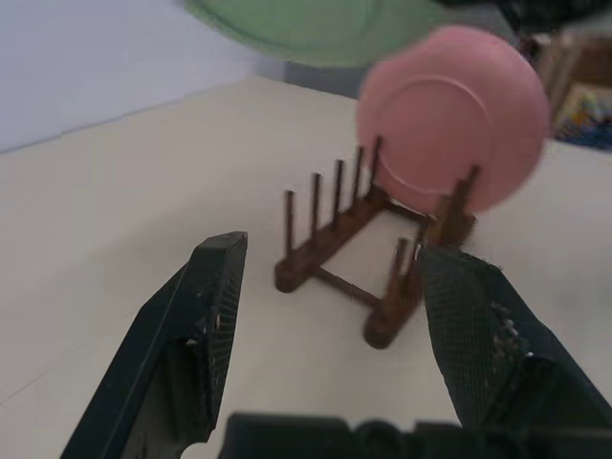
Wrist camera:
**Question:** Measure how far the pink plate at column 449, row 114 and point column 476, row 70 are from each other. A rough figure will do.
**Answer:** 4 cm

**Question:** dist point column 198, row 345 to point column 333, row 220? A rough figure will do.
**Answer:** 31 cm

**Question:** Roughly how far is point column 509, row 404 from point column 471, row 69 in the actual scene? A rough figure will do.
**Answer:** 29 cm

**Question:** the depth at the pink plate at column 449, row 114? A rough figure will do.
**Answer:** 32 cm

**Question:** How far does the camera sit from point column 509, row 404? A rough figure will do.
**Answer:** 7 cm

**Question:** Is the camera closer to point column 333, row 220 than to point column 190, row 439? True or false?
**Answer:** false

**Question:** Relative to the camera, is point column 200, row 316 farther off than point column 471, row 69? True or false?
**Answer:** false

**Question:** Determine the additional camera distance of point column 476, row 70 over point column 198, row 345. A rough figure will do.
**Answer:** 23 cm

